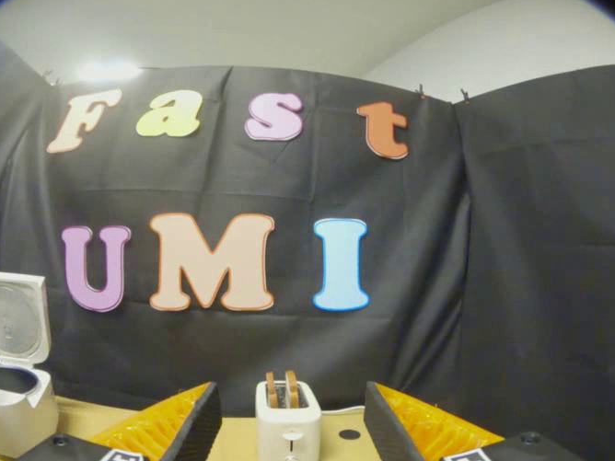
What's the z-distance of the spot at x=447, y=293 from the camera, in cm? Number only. 85.1
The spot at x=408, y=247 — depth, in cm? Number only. 90.7
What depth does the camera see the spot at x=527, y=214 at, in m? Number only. 0.768
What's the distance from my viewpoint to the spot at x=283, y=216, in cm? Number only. 89.2
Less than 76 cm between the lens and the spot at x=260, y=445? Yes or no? Yes.
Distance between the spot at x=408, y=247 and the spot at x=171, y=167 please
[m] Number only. 0.793
